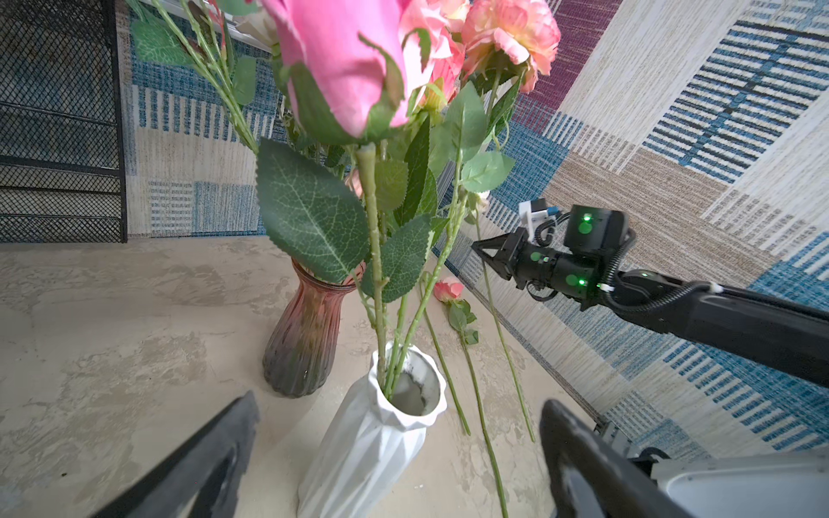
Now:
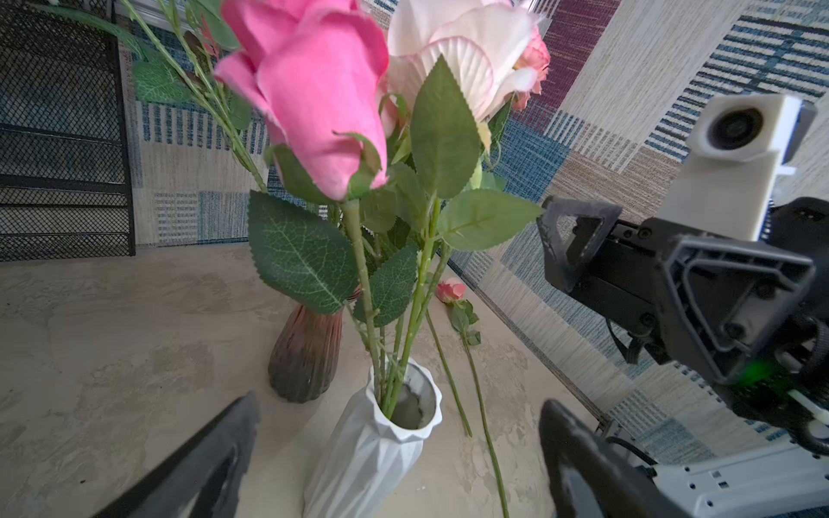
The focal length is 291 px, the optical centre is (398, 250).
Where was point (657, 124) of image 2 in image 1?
[655, 126]
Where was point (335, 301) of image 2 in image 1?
[343, 268]
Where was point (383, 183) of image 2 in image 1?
[403, 122]
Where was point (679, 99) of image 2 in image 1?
[676, 101]
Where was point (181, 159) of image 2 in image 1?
[177, 148]
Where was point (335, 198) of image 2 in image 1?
[352, 134]
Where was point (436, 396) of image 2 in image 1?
[440, 383]
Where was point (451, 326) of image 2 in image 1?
[448, 325]
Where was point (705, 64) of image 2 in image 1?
[702, 67]
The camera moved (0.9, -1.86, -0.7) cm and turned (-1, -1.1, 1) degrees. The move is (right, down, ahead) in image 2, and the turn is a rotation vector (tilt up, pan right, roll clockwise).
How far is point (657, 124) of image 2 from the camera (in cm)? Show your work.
In image 1: (655, 126)
Lens distortion: small
With the camera's turn undone = (655, 126) rotated by (1, 1.1, -1) degrees = (665, 113)
Shift in y = 113 - 124 = -11 px
Pixels from centre = 113 - 250 = -137 px
Depth = (focal length * move down - pixels from centre * move ahead) / shift = (291 * (-1.86) - (-137) * (-0.7)) / (-11) = (-541.26 - 95.9) / (-11) = -637.16 / (-11) = 57.9 cm
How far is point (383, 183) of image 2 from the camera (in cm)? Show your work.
In image 1: (403, 122)
Lens distortion: small
With the camera's turn undone = (403, 122) rotated by (1, 1.1, -1) degrees = (406, 116)
Shift in y = 116 - 183 = -67 px
Pixels from centre = 116 - 250 = -134 px
Depth = (focal length * move down - pixels from centre * move ahead) / shift = (291 * (-1.86) - (-134) * (-0.7)) / (-67) = (-541.26 - 93.8) / (-67) = -635.06 / (-67) = 9.5 cm
